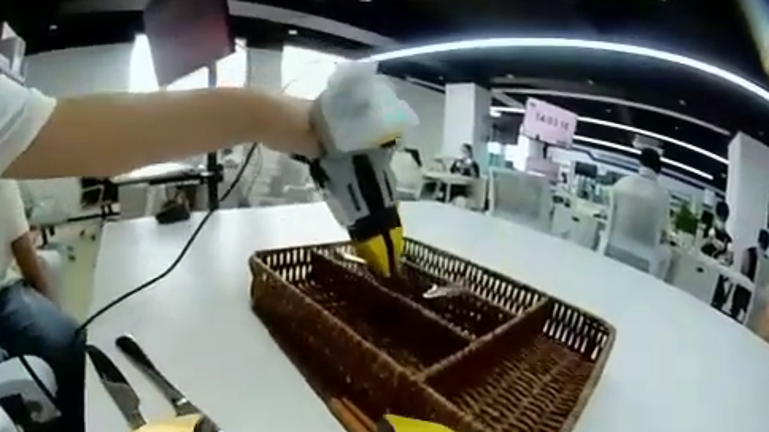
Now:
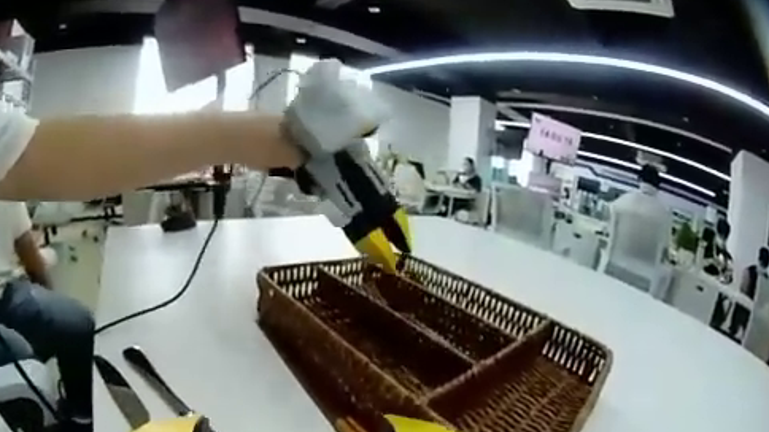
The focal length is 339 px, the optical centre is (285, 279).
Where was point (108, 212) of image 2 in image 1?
[105, 210]
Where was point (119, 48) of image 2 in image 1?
[110, 46]
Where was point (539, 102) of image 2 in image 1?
[534, 87]
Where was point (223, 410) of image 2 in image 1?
[218, 396]
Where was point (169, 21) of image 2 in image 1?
[159, 17]
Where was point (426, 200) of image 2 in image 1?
[423, 187]
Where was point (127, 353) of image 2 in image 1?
[120, 342]
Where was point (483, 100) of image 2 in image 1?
[478, 87]
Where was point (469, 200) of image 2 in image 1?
[466, 187]
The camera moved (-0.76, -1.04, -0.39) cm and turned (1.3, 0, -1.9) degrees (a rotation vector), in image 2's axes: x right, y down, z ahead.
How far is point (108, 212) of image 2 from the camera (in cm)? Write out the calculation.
Same point in image 1: (105, 210)
Lens distortion: too large to triangulate
Depth by eye ≈ 335.2 cm
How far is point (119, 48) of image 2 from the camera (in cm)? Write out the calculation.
Same point in image 1: (110, 46)
Lens distortion: too large to triangulate
Depth by eye ≈ 295.5 cm
